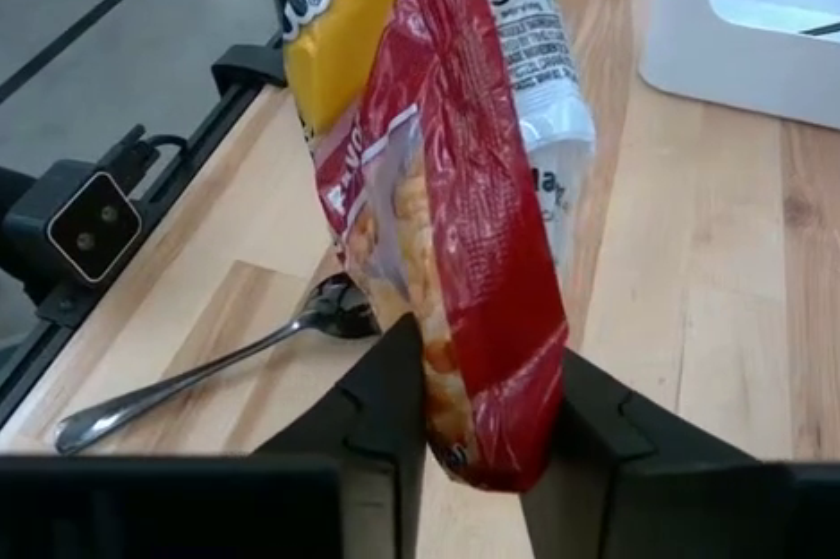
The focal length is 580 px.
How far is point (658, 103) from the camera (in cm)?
36.0
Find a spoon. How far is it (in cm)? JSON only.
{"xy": [334, 312], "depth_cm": 26.3}
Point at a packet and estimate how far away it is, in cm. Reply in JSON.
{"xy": [430, 201], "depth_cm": 7.7}
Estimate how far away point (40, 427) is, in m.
0.250
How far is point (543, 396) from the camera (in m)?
0.076
